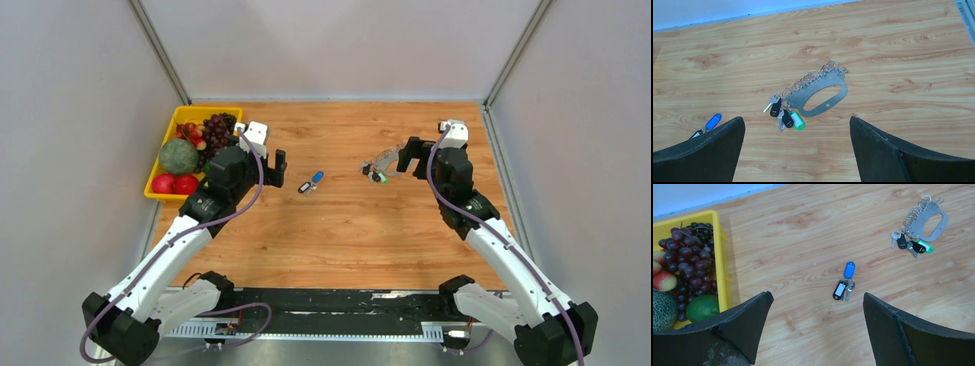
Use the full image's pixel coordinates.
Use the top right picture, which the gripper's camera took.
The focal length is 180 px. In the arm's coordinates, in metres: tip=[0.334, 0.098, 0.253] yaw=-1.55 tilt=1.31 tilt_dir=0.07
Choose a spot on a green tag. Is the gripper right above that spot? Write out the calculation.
Green tag: at (798, 121)
Spot straight below the gripper: (819, 156)
Error right in the image ≈ -0.042 m
Error up in the image ≈ 0.074 m
Image right, in the arm's axes = (cos(yaw), sin(yaw)) = (cos(-1.55), sin(-1.55)) = (0.021, -1.000)
Image up, in the arm's axes = (-sin(yaw), cos(yaw)) = (1.000, 0.021)
Move = error right × image right + error up × image up = -0.042 × (0.021, -1.000) + 0.074 × (1.000, 0.021) = (0.073, 0.044) m
Goal = tip + move = (0.334, 0.098) + (0.073, 0.044) = (0.407, 0.142) m
Distance to move = √(0.073² + 0.044²) = 0.085 m
Lined up (within 0.02 m)? 0.085 ≥ 0.02, so no
